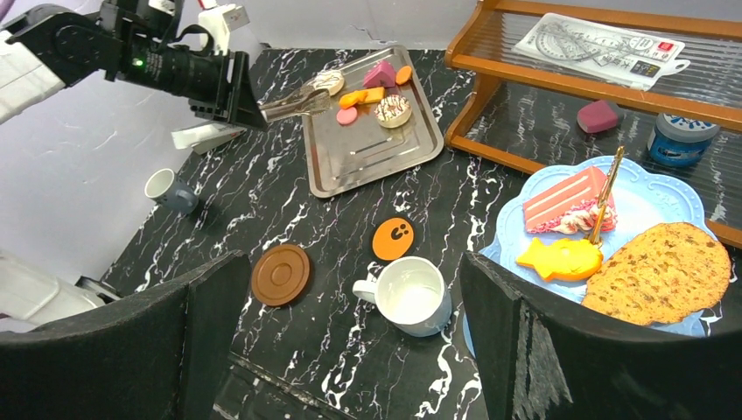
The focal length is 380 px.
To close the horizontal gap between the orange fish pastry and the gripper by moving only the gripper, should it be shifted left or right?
right
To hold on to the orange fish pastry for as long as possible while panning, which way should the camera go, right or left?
right
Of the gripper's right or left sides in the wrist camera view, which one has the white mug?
right
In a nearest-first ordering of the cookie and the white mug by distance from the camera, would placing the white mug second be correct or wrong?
correct
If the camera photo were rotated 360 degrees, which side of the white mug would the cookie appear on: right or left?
right
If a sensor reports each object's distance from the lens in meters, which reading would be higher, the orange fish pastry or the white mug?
the white mug
